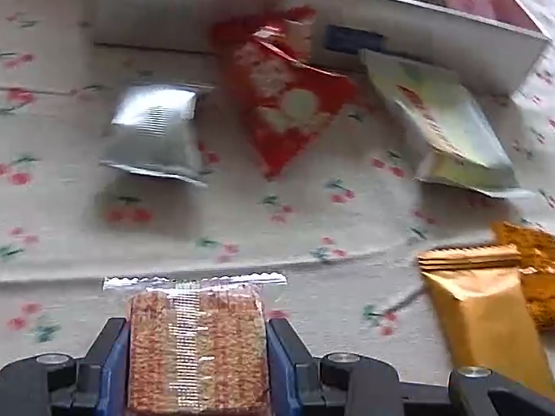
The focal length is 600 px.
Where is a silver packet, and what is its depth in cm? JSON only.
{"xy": [154, 132], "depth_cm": 20.9}
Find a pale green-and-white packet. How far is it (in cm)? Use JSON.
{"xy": [443, 124], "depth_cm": 25.6}
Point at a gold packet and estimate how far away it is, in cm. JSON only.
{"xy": [491, 324], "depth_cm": 18.8}
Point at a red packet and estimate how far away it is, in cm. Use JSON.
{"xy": [283, 99], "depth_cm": 22.9}
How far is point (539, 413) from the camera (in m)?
0.078
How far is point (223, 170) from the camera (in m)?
0.228
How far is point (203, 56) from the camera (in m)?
0.274
